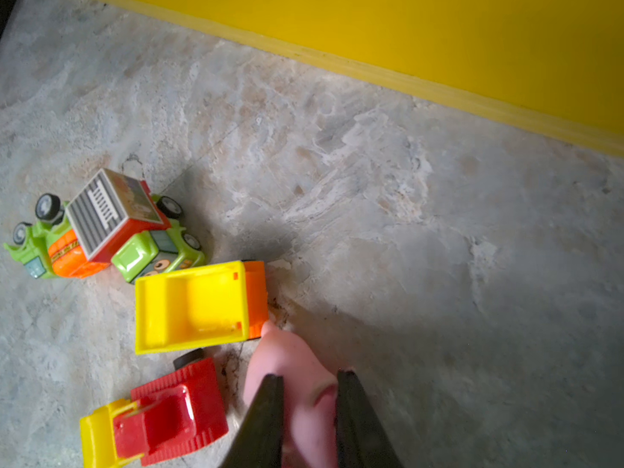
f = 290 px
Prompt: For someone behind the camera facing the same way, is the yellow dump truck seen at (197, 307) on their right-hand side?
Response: no

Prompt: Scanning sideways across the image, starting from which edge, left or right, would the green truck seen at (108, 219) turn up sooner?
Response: left

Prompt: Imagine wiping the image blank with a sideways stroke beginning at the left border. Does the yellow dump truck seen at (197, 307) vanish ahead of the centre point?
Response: yes

